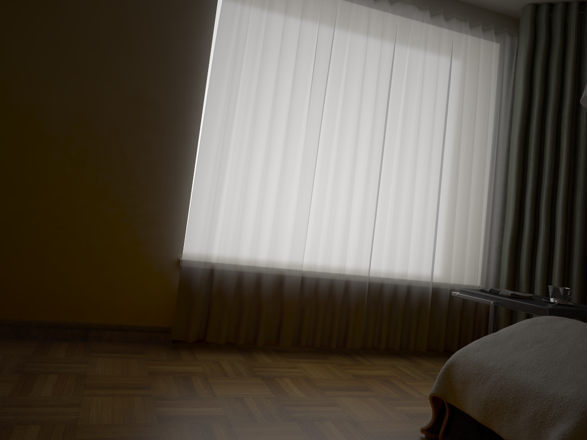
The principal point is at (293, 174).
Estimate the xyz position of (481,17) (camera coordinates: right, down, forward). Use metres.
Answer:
(1.37, -1.14, 3.68)

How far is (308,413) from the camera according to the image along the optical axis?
6.71ft

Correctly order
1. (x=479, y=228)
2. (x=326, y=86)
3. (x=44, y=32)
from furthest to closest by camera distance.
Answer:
(x=479, y=228)
(x=326, y=86)
(x=44, y=32)

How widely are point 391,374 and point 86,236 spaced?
1.82 m

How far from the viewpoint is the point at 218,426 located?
1820 mm

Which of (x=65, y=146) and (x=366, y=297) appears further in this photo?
(x=366, y=297)

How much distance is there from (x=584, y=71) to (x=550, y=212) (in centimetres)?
97

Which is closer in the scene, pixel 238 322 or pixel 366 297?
pixel 238 322

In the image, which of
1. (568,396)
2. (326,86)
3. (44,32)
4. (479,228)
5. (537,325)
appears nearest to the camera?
(568,396)

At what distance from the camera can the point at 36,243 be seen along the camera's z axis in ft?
8.70

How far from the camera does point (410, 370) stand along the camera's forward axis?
290cm

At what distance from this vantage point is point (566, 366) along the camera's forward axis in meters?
1.57

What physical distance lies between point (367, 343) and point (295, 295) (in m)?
0.59

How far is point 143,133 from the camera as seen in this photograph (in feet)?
9.38

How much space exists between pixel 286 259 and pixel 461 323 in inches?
52.4

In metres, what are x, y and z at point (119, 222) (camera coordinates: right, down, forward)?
(-0.96, 0.26, 2.79)

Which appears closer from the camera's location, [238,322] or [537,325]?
[537,325]

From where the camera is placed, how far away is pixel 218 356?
2715mm

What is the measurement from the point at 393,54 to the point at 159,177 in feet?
5.54

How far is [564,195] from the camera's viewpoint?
130 inches

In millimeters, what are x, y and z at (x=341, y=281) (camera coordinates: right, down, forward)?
(291, 652, 3080)

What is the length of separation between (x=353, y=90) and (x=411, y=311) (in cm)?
147

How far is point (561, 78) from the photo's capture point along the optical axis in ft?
11.3
